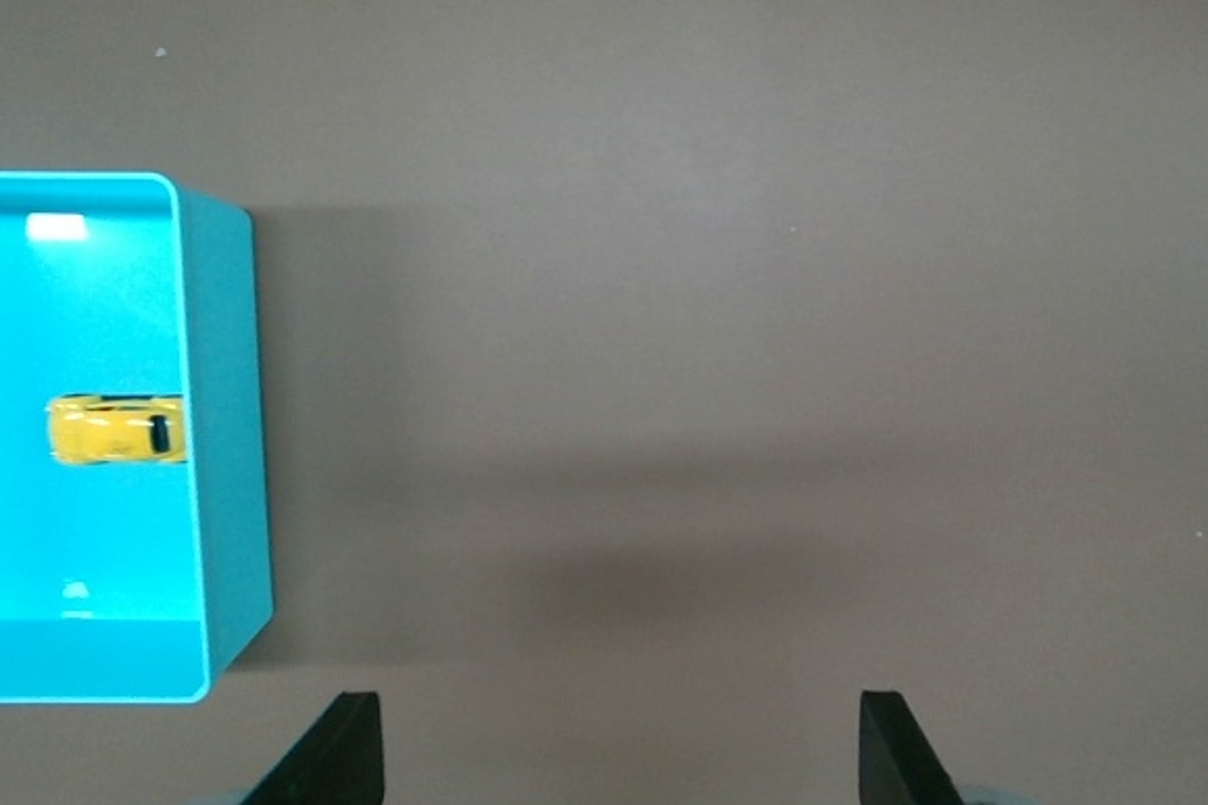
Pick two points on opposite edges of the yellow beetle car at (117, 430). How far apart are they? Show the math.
True size ~ 4.5 cm
Edge pixels: (117, 397), (117, 461)
Size in the image = 461 - 397 = 64 px
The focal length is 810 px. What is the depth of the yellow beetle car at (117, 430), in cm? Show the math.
Depth = focal length * true size / size in the image = 810 * 4.5 / 64 = 57.0 cm
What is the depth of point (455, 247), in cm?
56.0
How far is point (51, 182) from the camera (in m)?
0.462
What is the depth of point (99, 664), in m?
0.536
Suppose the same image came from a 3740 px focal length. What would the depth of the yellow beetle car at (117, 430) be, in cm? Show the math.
Depth = focal length * true size / size in the image = 3740 * 4.5 / 64 = 263.0 cm
